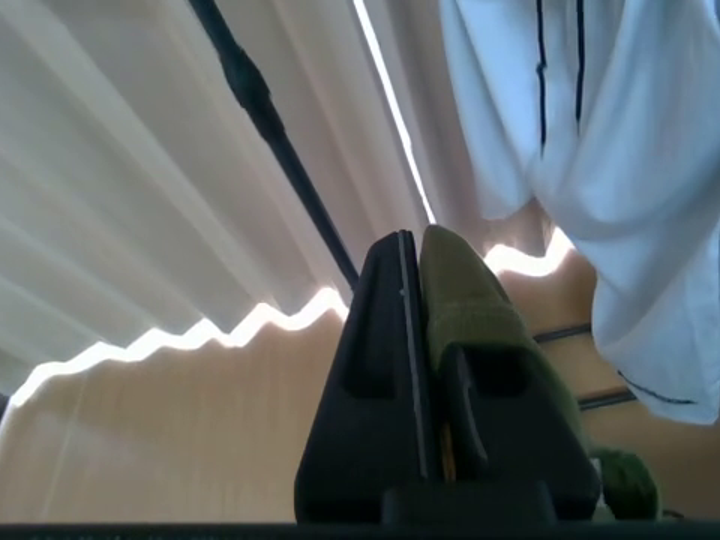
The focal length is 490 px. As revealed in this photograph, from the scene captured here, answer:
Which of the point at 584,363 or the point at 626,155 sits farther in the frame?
the point at 584,363

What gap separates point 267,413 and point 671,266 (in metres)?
0.945

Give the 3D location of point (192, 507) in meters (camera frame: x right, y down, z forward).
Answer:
(-0.379, 0.543, 1.113)

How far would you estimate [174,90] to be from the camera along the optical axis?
0.819 m

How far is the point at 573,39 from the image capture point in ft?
1.420

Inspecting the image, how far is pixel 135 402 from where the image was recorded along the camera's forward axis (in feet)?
4.333

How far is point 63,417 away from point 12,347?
23.9 cm

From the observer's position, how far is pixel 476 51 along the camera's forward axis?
0.544 meters

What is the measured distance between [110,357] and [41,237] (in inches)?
19.64

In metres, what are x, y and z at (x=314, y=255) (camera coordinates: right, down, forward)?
(-0.107, -0.034, 1.176)

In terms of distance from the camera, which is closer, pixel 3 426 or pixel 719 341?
pixel 719 341

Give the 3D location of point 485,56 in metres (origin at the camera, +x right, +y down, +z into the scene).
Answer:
(0.142, -0.241, 0.538)

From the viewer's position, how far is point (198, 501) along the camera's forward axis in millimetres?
1115

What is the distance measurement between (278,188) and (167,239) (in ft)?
0.964

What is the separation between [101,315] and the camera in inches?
50.80

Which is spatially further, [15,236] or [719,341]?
[15,236]

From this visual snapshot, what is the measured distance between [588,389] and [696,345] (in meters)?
0.465

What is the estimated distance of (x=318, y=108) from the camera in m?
0.851

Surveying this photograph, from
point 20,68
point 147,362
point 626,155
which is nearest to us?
point 626,155

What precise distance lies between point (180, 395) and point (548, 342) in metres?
0.935

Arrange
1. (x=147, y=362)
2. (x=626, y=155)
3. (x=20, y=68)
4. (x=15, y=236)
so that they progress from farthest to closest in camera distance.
(x=147, y=362), (x=15, y=236), (x=20, y=68), (x=626, y=155)

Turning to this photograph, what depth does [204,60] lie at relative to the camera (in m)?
0.778

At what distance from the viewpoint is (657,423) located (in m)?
0.884
